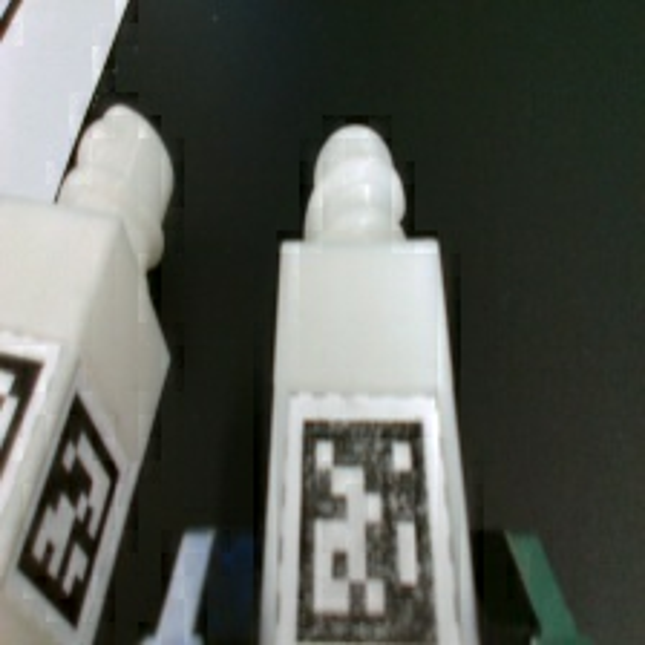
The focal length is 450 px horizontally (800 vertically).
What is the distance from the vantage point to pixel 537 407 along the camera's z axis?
0.352 ft

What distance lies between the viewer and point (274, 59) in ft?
0.517

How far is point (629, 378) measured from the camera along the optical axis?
0.108 metres

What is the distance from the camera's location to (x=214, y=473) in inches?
4.17

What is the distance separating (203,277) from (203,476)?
3.4 centimetres

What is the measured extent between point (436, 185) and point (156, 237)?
7.7 cm

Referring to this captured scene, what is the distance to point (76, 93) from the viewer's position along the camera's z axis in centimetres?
15.8

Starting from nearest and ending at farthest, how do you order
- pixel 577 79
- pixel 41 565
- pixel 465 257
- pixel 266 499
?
pixel 41 565 < pixel 266 499 < pixel 465 257 < pixel 577 79

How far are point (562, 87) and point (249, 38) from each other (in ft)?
0.344

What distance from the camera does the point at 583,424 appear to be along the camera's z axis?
10.5 centimetres

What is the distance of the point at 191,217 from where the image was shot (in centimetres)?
13.4

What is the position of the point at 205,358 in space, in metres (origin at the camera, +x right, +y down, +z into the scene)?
(-0.031, 0.006, 0.117)

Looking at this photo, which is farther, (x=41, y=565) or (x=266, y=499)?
(x=266, y=499)

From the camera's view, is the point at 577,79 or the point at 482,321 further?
the point at 577,79

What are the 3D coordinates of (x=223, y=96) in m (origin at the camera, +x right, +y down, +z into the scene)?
(-0.035, -0.042, 0.152)

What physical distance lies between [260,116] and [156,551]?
8.3 cm

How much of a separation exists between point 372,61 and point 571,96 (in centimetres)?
6.2

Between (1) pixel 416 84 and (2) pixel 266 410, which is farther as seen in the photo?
(1) pixel 416 84

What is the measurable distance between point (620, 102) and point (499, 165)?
0.041m

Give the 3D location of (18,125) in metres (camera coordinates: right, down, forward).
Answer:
(-0.104, -0.037, 0.154)

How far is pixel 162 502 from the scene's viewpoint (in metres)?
0.104

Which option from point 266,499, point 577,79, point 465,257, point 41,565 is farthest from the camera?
point 577,79

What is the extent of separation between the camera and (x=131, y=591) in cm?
9.7
